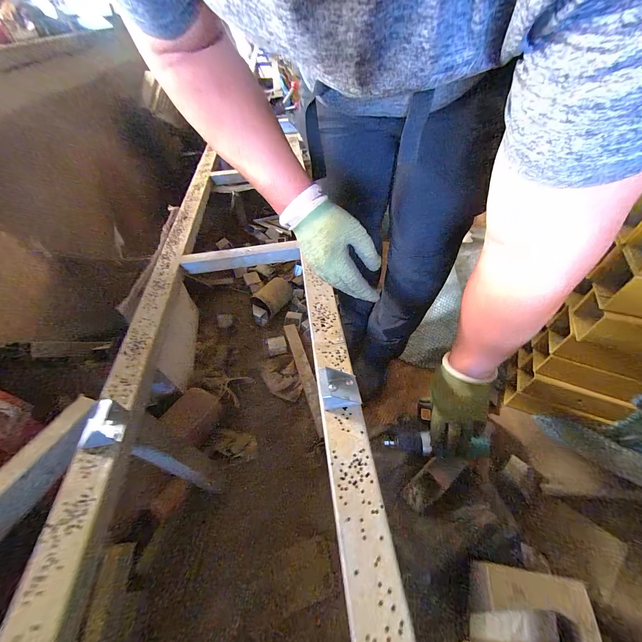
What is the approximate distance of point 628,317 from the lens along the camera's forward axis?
0.449 metres

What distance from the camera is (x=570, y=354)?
0.601m

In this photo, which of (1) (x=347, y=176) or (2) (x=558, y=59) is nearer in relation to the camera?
(2) (x=558, y=59)

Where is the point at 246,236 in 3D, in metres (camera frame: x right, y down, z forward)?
(-0.368, -0.419, 1.353)

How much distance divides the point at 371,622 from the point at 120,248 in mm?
1252

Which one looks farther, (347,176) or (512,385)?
(512,385)

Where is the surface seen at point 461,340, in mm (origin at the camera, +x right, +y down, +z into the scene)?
(218, 30, 425)

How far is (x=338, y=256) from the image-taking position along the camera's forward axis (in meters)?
0.385

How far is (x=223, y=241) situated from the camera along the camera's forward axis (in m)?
1.326

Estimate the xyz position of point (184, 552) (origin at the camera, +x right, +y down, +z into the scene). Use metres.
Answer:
(-0.294, 0.497, 0.588)

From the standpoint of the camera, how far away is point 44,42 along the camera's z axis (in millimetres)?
1111

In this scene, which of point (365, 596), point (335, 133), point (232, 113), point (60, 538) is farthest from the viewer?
point (335, 133)

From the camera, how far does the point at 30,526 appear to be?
336 millimetres

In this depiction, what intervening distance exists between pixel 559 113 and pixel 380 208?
1.520 ft

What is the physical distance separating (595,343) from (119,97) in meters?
1.992

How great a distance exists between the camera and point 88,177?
103.2 cm

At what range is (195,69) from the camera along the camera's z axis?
32.0cm

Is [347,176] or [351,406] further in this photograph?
[347,176]

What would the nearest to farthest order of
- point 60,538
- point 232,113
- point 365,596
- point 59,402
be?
point 365,596 < point 60,538 < point 232,113 < point 59,402

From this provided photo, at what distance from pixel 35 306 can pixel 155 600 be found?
629mm

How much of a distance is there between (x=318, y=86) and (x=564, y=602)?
872 mm

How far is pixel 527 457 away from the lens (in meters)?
0.704

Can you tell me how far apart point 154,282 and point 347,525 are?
0.513 metres
